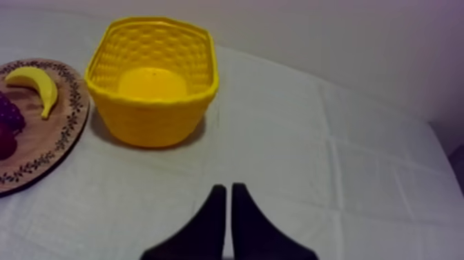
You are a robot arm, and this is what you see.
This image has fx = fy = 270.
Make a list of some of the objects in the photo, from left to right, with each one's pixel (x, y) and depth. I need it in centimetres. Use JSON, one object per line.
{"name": "yellow toy banana", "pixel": [35, 78], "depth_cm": 35.2}
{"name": "round wooden plate", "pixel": [42, 144], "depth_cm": 31.2}
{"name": "yellow plastic basket", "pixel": [150, 81], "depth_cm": 47.0}

